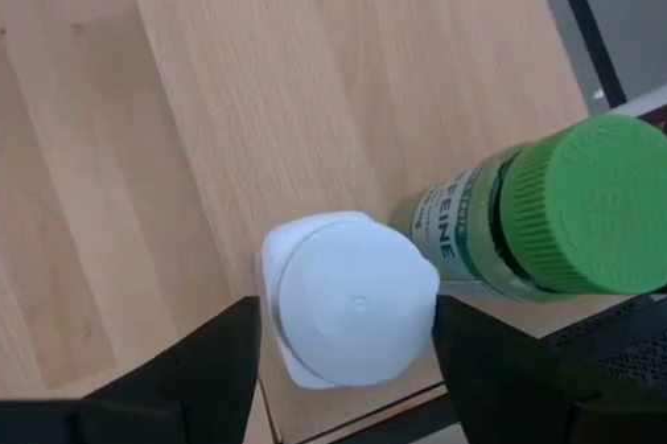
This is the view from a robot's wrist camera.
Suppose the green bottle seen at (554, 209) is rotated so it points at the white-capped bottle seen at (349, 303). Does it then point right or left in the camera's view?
left

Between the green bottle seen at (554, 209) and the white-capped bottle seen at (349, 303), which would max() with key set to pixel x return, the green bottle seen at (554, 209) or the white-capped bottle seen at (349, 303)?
the green bottle

